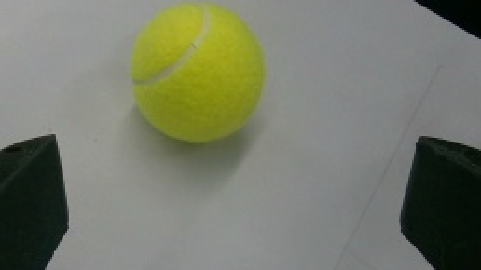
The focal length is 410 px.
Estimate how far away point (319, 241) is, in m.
0.209
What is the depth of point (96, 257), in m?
0.179
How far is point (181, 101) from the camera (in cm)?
17.7
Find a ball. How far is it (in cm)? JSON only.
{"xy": [198, 58], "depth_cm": 17.2}
